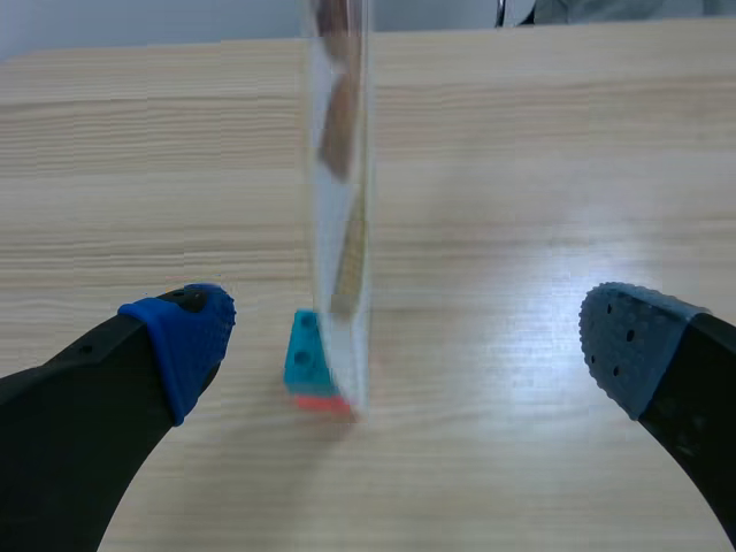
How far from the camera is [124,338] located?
7.8cm

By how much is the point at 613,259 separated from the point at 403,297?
11.3 centimetres

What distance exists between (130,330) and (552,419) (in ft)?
0.585

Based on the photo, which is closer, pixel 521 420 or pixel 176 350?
pixel 176 350

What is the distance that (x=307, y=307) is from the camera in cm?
23.8

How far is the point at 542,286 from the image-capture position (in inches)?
9.14

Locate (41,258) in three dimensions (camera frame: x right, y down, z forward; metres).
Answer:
(-0.197, -0.016, 0.267)

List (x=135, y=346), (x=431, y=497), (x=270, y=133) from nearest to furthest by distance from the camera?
(x=135, y=346) → (x=431, y=497) → (x=270, y=133)

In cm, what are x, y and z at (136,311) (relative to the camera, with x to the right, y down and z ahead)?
(-4.4, 0.5, 8.4)

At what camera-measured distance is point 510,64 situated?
0.320 metres

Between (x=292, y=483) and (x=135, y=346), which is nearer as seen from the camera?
(x=135, y=346)

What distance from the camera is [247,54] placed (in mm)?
355

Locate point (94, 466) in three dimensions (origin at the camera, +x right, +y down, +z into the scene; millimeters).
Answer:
(-45, 30, 73)

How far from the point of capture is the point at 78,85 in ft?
1.149

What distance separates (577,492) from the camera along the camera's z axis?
0.601 feet

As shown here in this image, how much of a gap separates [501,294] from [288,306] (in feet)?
0.364

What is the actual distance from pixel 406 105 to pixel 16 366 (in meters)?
0.276

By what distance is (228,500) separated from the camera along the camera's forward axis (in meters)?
0.194

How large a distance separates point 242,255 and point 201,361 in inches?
6.57

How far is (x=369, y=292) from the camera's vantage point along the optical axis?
23.8 cm

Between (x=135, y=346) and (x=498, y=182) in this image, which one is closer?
(x=135, y=346)

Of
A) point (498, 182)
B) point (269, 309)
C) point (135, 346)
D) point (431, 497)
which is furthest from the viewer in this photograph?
point (498, 182)

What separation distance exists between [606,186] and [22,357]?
0.334 metres
